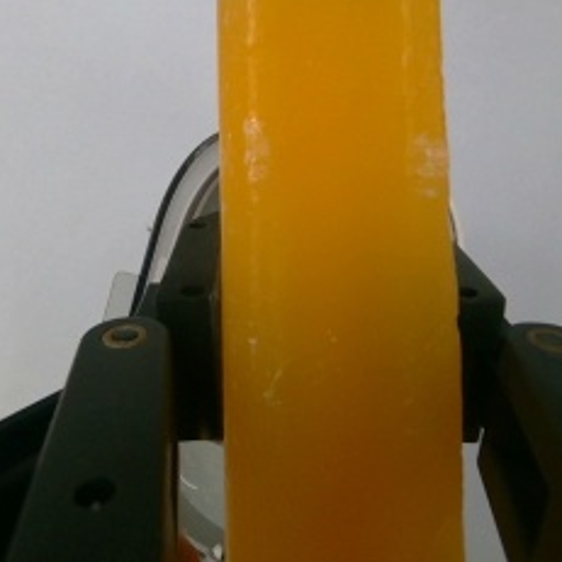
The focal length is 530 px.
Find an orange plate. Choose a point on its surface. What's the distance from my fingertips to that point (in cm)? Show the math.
Where the fingertips would meet: pixel (296, 247), depth ≈ 10.8 cm
Orange plate: pixel (339, 281), depth ≈ 7.5 cm
Forward = object depth - fingertip depth = 7.5 - 10.8 = -3.3 cm
Right of the fingertips ≈ 0.5 cm
Down from the fingertips ≈ 0.6 cm
Total distance = sqrt(forward^2 + right^2 + down^2) = sqrt((-3.3)^2 + 0.5^2 + 0.6^2) = 3.4 cm
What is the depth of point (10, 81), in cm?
22.2
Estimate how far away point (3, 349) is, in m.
0.207
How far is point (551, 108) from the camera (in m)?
0.197
